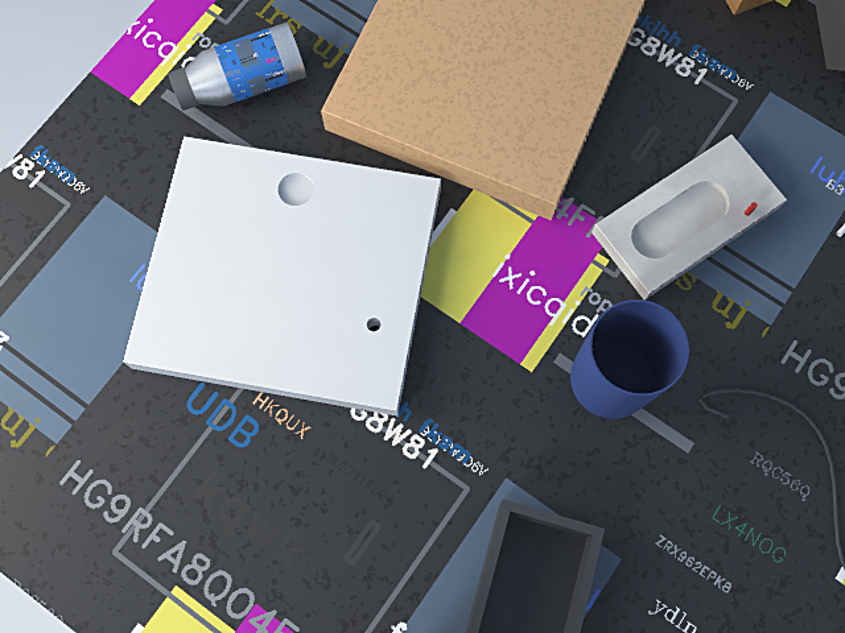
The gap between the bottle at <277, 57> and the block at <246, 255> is 1 in.
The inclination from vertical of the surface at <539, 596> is 90°.
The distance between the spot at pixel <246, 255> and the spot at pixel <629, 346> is 11 in.
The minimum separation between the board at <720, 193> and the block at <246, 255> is 5 in.
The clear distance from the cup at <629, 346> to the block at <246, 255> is 5 in.
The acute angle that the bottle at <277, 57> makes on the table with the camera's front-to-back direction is 69°.
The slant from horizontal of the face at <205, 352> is 0°.
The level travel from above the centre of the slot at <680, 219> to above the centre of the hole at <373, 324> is 9 in.
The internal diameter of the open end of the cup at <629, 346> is 2 in.
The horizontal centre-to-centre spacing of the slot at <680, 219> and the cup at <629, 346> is 5 in.
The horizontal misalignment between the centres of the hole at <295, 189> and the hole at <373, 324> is 5 in.
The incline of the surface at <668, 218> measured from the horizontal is 0°.
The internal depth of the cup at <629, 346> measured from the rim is 4 in.
